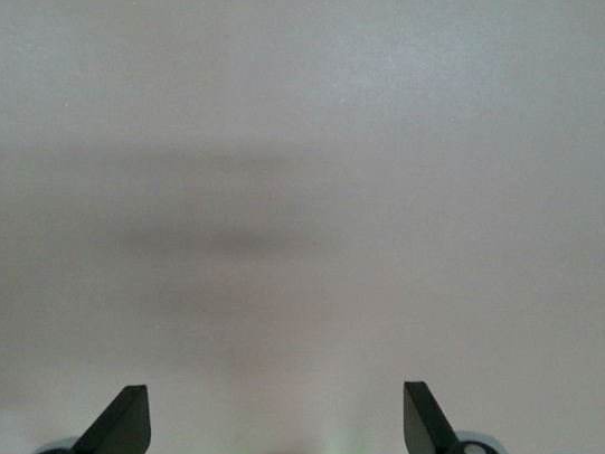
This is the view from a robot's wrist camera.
the spot at pixel (276, 379) camera range: 25.5 inches
viewer distance to the spot at pixel (567, 235): 22.2 inches
the spot at pixel (503, 405) distance to camera: 25.3 inches
